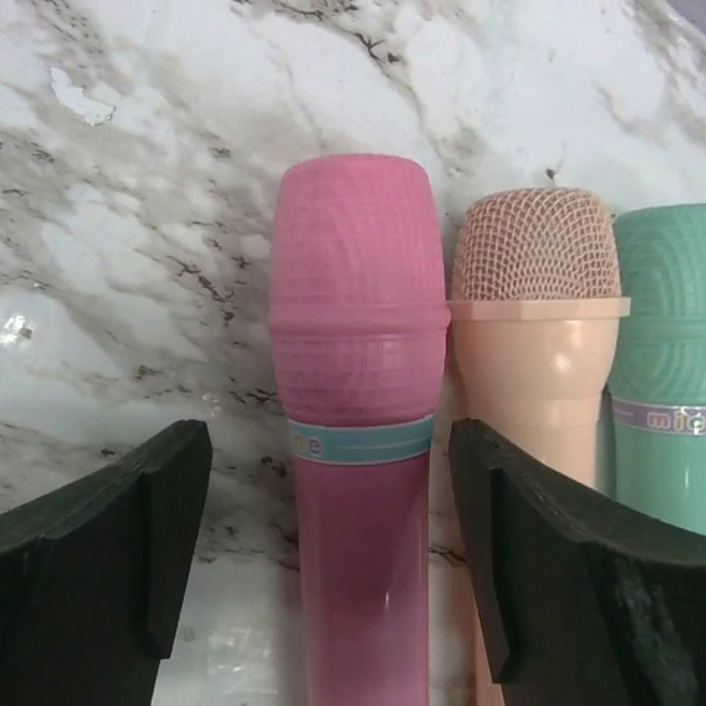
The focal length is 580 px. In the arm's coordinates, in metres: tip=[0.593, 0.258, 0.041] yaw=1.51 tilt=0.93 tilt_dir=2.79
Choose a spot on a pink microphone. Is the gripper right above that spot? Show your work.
Pink microphone: pixel (359, 316)
Spot straight below the gripper: (328, 432)
Gap right in the picture ≈ -0.003 m
Gap up in the picture ≈ 0.027 m
Picture right, in the arm's axes = (cos(yaw), sin(yaw)) = (cos(1.51), sin(1.51)) = (0.061, 0.998)
Picture up, in the arm's axes = (-sin(yaw), cos(yaw)) = (-0.998, 0.061)
Move = gap right * picture right + gap up * picture up = -0.003 * (0.061, 0.998) + 0.027 * (-0.998, 0.061) = (-0.027, -0.001) m
Goal = tip + move = (0.593, 0.258) + (-0.027, -0.001) = (0.566, 0.257) m
Length of the move = sqrt((-0.027)^2 + (-0.001)^2) = 0.027 m
Lined up (within 0.02 m)? 0.027 >= 0.02, so no
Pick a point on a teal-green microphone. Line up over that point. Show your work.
Teal-green microphone: pixel (687, 334)
Spot straight below the gripper: (328, 432)
Gap right in the picture ≈ 0.108 m
Gap up in the picture ≈ 0.025 m
Picture right, in the arm's axes = (cos(yaw), sin(yaw)) = (cos(1.51), sin(1.51)) = (0.061, 0.998)
Picture up, in the arm's axes = (-sin(yaw), cos(yaw)) = (-0.998, 0.061)
Move = gap right * picture right + gap up * picture up = 0.108 * (0.061, 0.998) + 0.025 * (-0.998, 0.061) = (-0.018, 0.109) m
Goal = tip + move = (0.593, 0.258) + (-0.018, 0.109) = (0.575, 0.367) m
Length of the move = sqrt((-0.018)^2 + 0.109^2) = 0.110 m
Lined up to begin with (within 0.02 m)? 0.110 >= 0.02, so no
